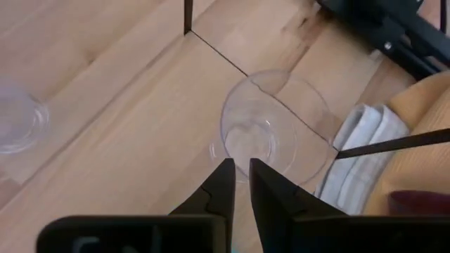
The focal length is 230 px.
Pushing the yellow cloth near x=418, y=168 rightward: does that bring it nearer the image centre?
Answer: no
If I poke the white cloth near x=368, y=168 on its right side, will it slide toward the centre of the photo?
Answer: yes
